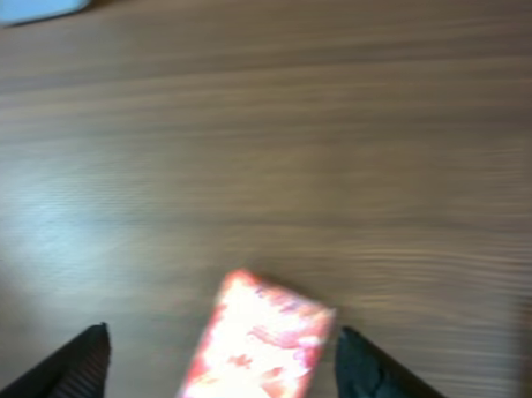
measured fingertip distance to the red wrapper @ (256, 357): 8.5 cm
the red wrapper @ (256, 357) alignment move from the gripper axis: right 1.6 cm and down 6.3 cm
